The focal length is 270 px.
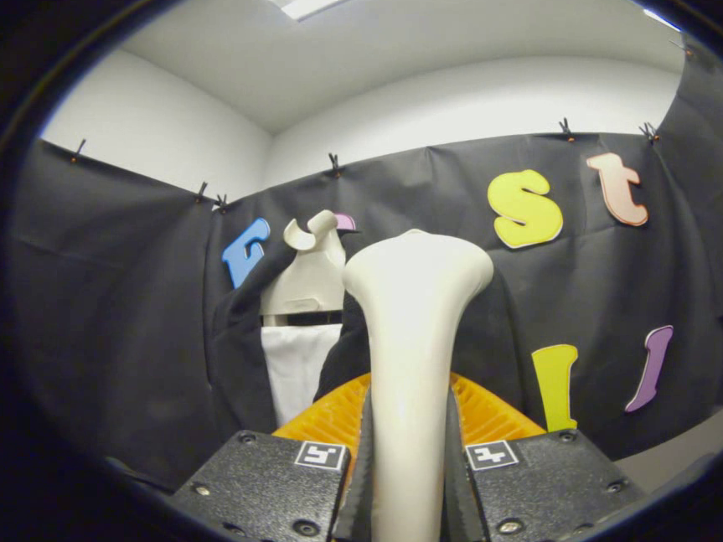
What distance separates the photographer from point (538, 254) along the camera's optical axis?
563 mm

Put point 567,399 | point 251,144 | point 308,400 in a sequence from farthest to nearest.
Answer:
point 251,144 > point 567,399 > point 308,400

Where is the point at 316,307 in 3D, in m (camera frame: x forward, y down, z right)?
(0.289, 0.044, -0.050)

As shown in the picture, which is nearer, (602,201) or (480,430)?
(480,430)

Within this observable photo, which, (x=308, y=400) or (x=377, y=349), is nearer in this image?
(x=377, y=349)

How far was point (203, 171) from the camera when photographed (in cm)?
138.2

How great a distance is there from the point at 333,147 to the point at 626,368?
5.637 ft

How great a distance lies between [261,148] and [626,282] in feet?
7.956

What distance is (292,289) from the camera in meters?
0.317

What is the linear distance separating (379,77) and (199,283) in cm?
176.2

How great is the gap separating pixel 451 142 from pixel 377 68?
1185 mm

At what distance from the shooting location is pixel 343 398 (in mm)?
112

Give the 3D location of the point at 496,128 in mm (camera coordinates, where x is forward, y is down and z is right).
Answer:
(763, -605, 464)

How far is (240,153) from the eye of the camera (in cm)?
168.8

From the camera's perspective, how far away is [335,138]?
1.412 m

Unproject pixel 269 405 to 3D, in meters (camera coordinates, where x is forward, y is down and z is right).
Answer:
(0.251, 0.167, -0.110)

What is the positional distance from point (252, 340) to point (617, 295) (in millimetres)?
770

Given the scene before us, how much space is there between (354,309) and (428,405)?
0.146 metres

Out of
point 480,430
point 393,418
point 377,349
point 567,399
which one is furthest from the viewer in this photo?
point 567,399

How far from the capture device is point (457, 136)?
2.780ft

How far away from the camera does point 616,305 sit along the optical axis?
43.8 cm

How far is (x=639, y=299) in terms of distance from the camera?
403 millimetres
